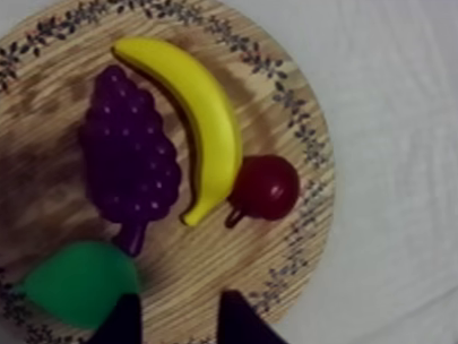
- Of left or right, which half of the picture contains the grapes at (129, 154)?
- left
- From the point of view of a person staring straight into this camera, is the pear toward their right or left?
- right
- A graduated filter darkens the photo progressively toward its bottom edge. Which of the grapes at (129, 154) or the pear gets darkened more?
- the pear
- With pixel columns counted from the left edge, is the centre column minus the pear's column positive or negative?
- positive
